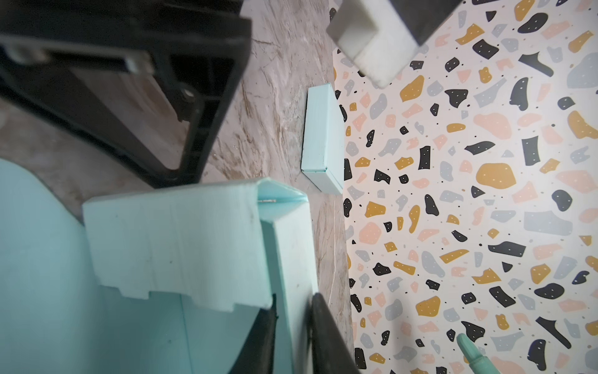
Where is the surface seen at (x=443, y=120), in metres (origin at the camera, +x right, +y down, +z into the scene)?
(0.350, -0.139, 0.491)

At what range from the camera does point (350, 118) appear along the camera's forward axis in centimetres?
58.1

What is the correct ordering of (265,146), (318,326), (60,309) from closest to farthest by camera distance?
(318,326) < (60,309) < (265,146)

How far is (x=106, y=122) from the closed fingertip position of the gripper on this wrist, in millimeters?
96

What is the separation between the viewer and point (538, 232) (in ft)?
1.413

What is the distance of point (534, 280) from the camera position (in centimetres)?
43.6

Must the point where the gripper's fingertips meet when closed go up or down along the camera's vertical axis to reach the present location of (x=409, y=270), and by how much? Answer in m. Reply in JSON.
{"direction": "down", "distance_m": 0.155}

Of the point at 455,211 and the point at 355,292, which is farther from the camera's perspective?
the point at 355,292

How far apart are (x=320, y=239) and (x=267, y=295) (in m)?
0.333

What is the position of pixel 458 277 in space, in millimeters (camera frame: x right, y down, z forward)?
(385, 203, 490)

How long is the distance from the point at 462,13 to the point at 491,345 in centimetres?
69.3

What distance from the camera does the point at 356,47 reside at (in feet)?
0.275

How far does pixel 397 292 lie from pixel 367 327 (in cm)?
13.1

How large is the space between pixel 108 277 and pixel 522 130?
2.189 ft

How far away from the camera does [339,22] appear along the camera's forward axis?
86 mm

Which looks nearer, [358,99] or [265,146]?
[265,146]

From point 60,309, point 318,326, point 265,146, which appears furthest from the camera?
point 265,146

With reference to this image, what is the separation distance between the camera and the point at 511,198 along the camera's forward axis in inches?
17.56

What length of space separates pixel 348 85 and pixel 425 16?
1.803 ft

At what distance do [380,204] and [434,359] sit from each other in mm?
375

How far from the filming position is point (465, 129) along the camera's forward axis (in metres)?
0.474

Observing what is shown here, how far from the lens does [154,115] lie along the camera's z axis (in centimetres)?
13.8

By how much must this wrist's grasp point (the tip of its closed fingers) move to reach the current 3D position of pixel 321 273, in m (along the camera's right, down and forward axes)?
(0.051, 0.101, 0.287)

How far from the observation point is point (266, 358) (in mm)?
64

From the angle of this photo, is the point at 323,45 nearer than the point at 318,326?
No

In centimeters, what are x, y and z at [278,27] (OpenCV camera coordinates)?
(-2.2, -20.9, 30.0)

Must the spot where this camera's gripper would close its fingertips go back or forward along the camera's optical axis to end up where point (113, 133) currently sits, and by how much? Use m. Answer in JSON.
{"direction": "back", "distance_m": 0.024}
